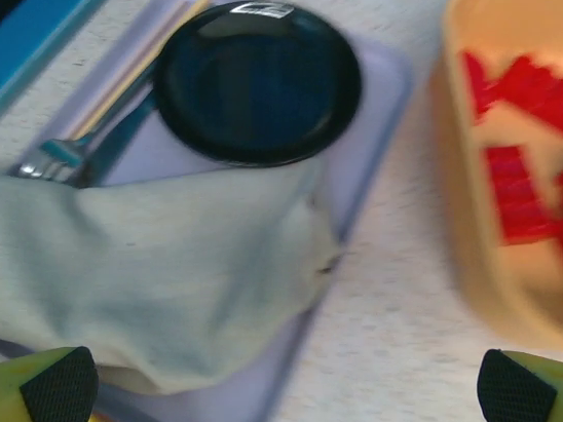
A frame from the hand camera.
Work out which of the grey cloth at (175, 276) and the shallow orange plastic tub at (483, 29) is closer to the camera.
the grey cloth
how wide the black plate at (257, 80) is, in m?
~0.145 m
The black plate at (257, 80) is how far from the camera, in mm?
~291 mm
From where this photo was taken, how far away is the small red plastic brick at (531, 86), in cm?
~28.1 cm
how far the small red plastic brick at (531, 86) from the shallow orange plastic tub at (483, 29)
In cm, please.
~5.5 cm
